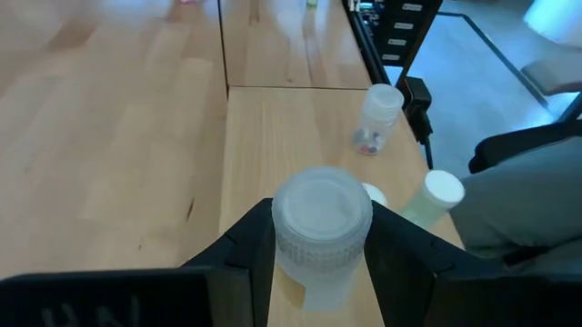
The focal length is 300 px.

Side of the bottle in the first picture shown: right.
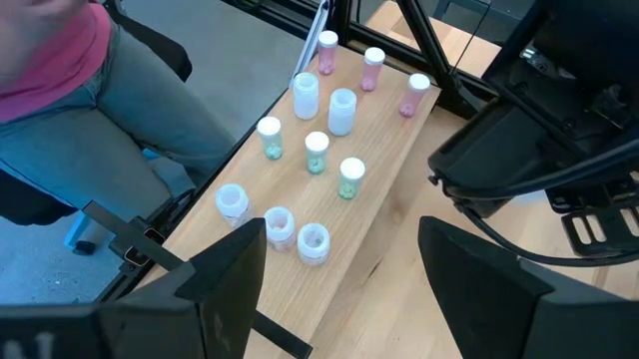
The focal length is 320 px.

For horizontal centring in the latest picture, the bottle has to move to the left.
